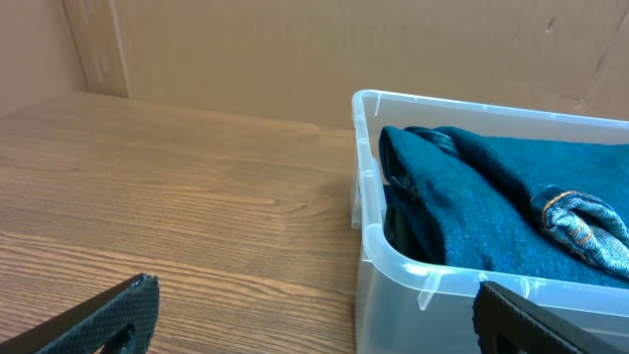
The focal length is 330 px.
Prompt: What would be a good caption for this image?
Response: Dark blue fabric bundled in a clear plastic bin on a wood-grain surface.

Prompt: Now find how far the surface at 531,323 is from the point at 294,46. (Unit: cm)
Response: 56.5 cm

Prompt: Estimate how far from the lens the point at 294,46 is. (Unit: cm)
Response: 56.7 cm

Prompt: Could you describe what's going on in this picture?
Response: A translucent plastic bin holding dark blue denim-like fabric sits on a brown wood-grain surface. A plain tan panel stands behind it, and two dark gripper tips poke in at the bottom of the view. The left side of the surface is empty.

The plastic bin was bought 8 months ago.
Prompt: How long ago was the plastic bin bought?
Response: 8 months ago

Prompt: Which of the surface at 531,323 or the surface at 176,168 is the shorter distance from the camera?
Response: the surface at 531,323

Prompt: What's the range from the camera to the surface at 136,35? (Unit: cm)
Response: 59.3 cm

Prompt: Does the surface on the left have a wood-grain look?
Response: Yes, it does.

